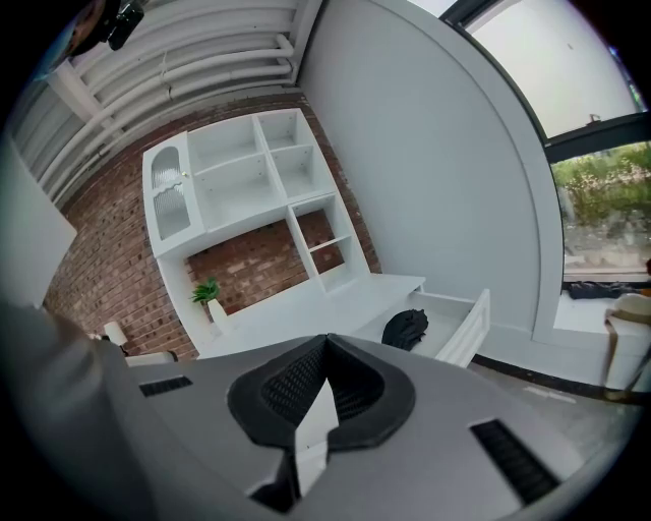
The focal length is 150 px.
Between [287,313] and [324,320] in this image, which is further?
[287,313]

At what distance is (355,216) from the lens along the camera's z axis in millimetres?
1232

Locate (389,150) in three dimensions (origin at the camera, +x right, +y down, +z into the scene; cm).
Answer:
(35.0, -62.9, 74.3)

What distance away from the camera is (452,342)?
26.1 cm

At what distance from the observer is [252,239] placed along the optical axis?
0.97 m

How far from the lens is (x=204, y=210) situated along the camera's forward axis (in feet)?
2.19

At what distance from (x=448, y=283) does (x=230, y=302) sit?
53.73 inches

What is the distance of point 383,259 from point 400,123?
3.114ft

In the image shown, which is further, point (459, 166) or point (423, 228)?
point (423, 228)

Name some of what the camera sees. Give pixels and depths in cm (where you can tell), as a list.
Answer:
- umbrella [407,327]: 41.8 cm
- drawer [472,326]

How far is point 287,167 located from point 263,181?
0.614 feet

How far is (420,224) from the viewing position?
78.8cm

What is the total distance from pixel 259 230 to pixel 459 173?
1158 mm

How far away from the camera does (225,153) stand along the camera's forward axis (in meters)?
0.84

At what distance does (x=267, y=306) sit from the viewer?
3.013ft

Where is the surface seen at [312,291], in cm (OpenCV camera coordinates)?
(-10.3, 21.5, 100.5)

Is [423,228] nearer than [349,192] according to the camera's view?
Yes

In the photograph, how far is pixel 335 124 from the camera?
1001mm
